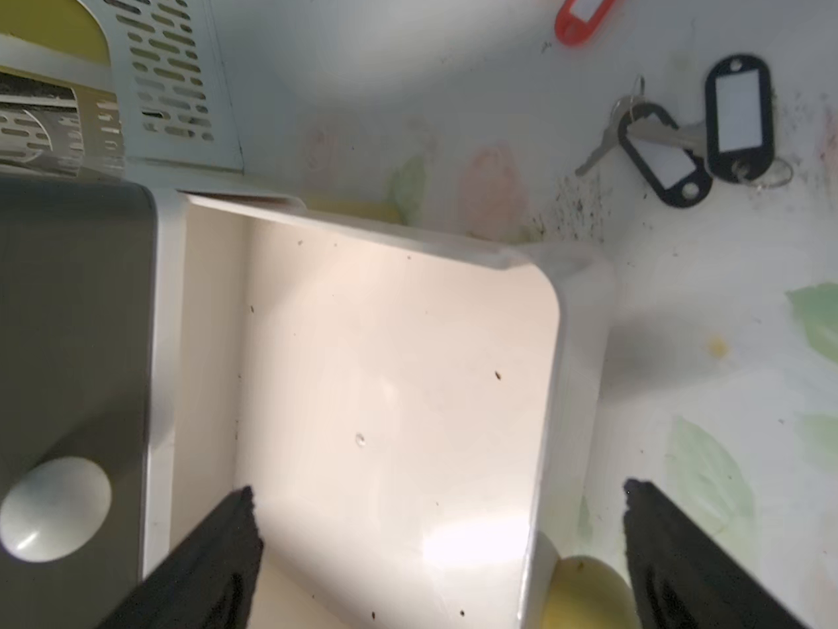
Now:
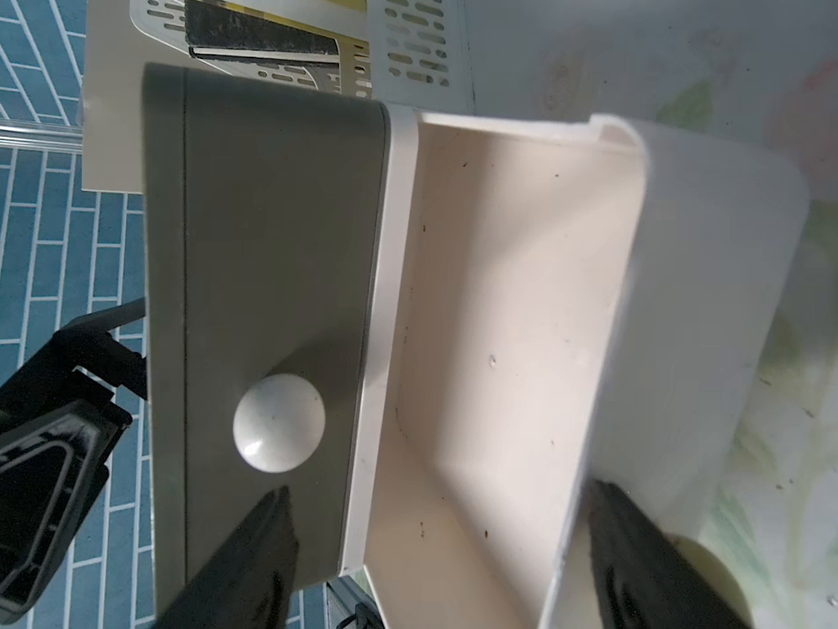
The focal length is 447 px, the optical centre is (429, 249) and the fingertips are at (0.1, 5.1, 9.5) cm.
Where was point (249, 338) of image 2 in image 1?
[13, 432]
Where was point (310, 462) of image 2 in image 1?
[97, 537]
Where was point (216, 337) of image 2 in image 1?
out of view
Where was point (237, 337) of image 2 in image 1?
out of view
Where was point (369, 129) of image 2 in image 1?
[137, 215]
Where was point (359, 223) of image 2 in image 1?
[133, 299]
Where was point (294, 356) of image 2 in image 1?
[67, 439]
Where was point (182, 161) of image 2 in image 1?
out of view
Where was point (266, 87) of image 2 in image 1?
[14, 184]
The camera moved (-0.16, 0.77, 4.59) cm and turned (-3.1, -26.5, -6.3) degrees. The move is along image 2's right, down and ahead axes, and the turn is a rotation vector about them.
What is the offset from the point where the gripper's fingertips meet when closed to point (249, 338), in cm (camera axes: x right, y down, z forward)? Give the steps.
Match in image 1: (13, 432)
Lens distortion: small
Without the rotation = (13, 432) rotated by (3.1, 26.5, 6.3) degrees = (289, 339)
Parallax in x = 289 - 249 = 40 px
Pixels from centre = 289 - 429 = -140 px
Depth = (focal length * move right - pixels from centre * move ahead) / parallax = (447 * (-0.16) - (-140) * 4.59) / 40 = (-71.52 - (-642.6)) / 40 = 571.08 / 40 = 14.3 cm
Right of the camera: about -5.8 cm
Down from the camera: about 2.6 cm
Offset = (right, down, depth) - fingertips = (-5.8, 2.6, 14.3) - (0.1, 5.1, 9.5) = (-5.9, -2.5, 4.8) cm
Between the fingers? no
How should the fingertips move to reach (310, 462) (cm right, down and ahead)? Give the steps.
Match in image 1: (97, 537)
Lens distortion: small, but non-square pixels can throw off triangulation
Depth by eye: about 17.3 cm
Right of the camera: about -4.6 cm
Down from the camera: about 7.7 cm
Offset = (right, down, depth) - fingertips = (-4.6, 7.7, 17.3) - (0.1, 5.1, 9.5) = (-4.7, 2.6, 7.8) cm
Between the fingers? no
